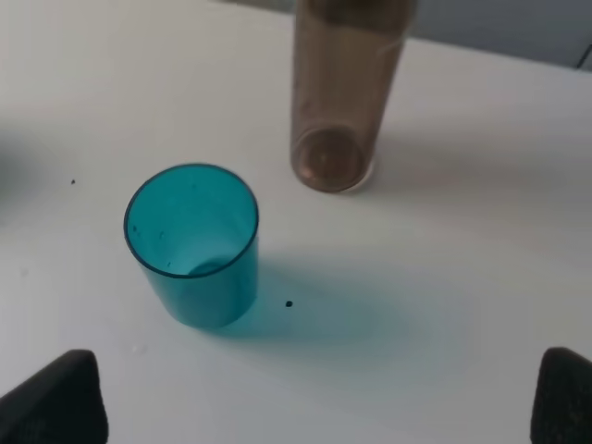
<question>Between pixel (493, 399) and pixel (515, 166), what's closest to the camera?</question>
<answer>pixel (493, 399)</answer>
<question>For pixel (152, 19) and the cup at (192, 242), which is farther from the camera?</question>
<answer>pixel (152, 19)</answer>
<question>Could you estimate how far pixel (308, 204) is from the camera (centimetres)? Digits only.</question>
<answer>42.6</answer>
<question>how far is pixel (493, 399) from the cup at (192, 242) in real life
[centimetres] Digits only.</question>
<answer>22.2</answer>
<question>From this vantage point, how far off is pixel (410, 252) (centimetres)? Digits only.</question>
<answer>41.2</answer>
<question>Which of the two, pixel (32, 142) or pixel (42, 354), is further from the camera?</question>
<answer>pixel (32, 142)</answer>
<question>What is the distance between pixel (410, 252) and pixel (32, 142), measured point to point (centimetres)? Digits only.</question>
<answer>29.5</answer>
